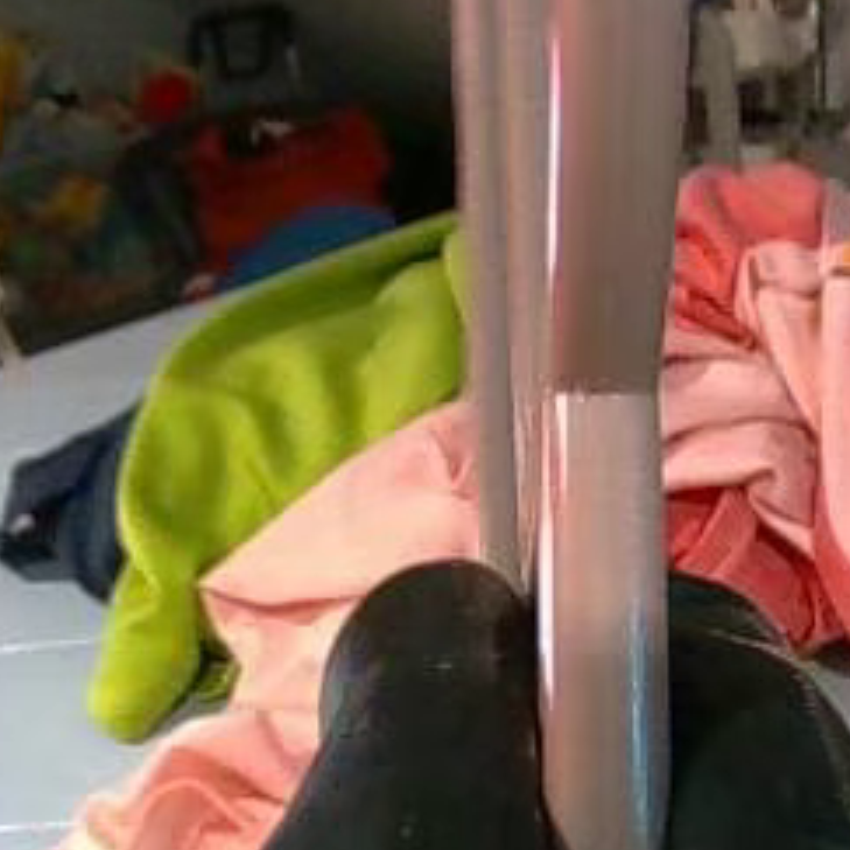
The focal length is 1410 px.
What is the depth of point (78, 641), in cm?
47.7
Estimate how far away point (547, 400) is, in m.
0.074
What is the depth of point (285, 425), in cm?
49.9
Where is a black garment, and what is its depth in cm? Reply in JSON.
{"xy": [57, 515], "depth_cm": 54.5}
